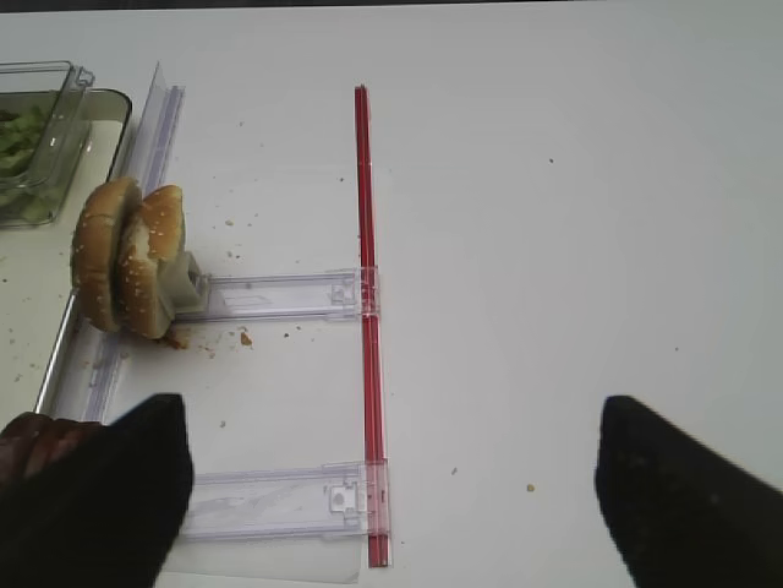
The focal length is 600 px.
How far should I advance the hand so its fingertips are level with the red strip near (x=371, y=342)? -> Roughly 243mm
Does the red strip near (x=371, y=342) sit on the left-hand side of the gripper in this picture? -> Yes
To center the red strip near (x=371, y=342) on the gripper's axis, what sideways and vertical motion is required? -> Left by 14mm, down by 107mm
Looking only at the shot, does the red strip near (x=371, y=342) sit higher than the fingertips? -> Yes
